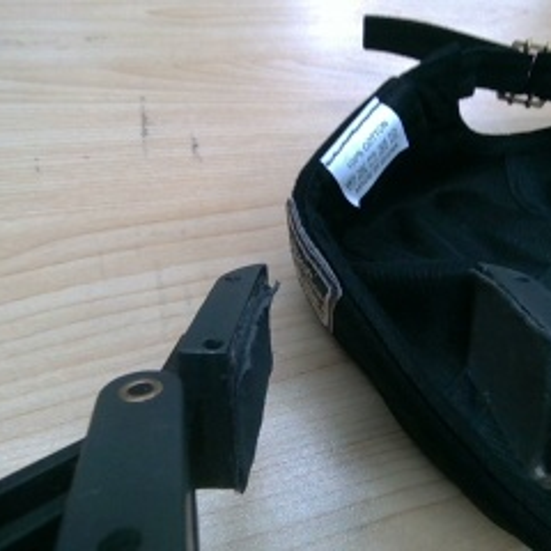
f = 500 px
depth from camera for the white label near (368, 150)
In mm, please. 145 mm
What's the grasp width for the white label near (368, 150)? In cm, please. 1.7 cm
